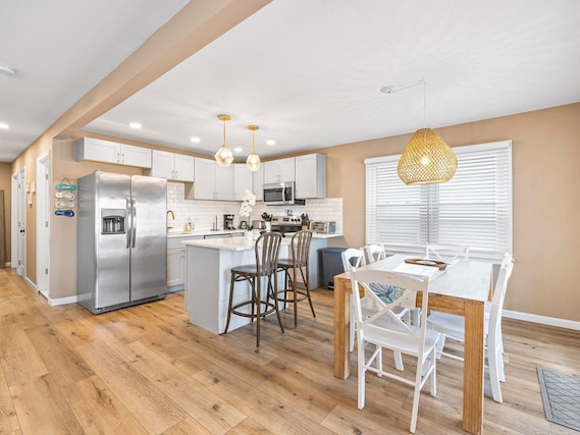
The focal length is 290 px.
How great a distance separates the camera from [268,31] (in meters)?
1.98

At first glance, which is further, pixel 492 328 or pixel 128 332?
pixel 128 332

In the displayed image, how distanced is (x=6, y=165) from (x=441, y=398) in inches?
365

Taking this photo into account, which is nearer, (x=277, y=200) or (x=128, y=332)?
(x=128, y=332)

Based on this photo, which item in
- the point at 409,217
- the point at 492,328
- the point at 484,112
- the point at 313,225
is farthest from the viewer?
the point at 313,225

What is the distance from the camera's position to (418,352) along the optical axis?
1.77 metres

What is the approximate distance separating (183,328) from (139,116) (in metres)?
2.62

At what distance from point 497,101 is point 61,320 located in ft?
18.1

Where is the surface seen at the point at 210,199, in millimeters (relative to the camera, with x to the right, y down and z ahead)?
(-1552, -356, 5643)

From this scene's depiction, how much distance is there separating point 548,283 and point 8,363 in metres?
5.44

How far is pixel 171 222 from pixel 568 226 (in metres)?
5.58

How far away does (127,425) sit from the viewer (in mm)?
1715

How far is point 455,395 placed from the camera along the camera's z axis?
6.91 feet

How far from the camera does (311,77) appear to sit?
8.73 feet

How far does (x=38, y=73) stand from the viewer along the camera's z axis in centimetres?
252

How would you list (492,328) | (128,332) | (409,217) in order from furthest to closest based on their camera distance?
(409,217), (128,332), (492,328)

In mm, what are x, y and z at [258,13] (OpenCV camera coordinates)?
(-198, -1261, 1811)

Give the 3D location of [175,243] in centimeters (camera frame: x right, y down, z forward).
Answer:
(-183, 42, 461)

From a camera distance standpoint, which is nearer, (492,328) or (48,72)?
(492,328)

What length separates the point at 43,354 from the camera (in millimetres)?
2540

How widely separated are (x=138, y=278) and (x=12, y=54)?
274 centimetres

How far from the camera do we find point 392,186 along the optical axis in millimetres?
4611

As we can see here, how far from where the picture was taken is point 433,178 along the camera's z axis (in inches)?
101
